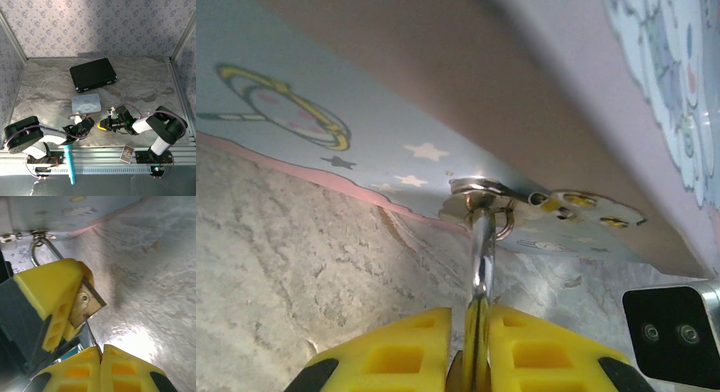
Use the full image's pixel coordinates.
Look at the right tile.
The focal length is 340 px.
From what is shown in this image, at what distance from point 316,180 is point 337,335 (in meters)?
0.043

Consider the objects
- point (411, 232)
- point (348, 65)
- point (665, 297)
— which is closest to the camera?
point (348, 65)

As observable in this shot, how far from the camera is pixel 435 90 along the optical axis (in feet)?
0.133

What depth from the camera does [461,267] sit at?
0.132 meters

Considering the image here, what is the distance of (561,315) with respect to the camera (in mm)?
200

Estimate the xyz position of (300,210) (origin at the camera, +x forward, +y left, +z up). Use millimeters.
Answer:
(83, 39, -4)

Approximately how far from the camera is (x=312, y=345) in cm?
8.5

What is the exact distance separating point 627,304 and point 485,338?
0.419ft

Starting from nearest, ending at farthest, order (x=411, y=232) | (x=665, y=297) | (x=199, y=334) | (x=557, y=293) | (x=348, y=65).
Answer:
(x=348, y=65) → (x=199, y=334) → (x=411, y=232) → (x=665, y=297) → (x=557, y=293)

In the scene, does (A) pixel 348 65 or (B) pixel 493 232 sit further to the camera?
(B) pixel 493 232

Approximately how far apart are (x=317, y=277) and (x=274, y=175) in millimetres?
28

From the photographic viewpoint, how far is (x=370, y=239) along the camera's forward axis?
3.90 inches

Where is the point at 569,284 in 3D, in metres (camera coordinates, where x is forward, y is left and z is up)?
(0.205, -0.068, -0.054)

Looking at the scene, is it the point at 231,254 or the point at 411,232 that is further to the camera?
the point at 411,232

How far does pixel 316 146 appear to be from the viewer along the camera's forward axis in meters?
0.063

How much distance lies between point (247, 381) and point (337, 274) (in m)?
0.030

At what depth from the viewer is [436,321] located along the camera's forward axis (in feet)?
0.262

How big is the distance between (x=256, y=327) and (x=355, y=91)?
0.063 m

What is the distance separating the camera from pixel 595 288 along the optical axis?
0.748 feet

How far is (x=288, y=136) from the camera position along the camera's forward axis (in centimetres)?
6.1

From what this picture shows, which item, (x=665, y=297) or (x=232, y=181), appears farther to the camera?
(x=665, y=297)

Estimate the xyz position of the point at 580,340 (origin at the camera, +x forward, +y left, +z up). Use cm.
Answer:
(6.9, -2.5, -3.0)
